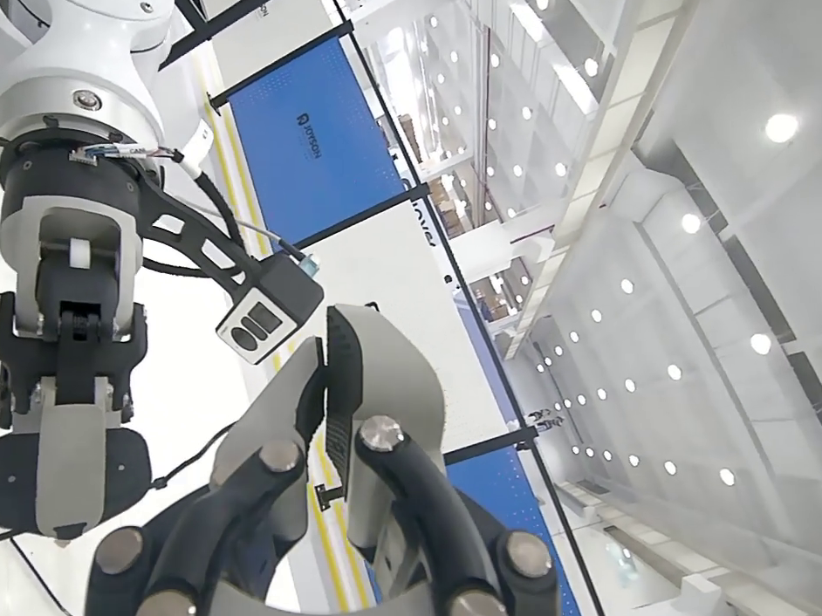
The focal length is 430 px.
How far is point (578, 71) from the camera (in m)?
3.260
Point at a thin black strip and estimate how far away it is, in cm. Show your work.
Location: (339, 30)
Opposite edges: (211, 104), (351, 24)
Apparent span = √((351 − 211)² + (104 − 24)²) = 161 px
Physical span ≈ 64.8 cm
Distance = focal length × physical span ÷ apparent span = 430 × 64.8 ÷ 161 = 173.1 cm
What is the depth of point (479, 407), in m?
1.349
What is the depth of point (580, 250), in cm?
434.7
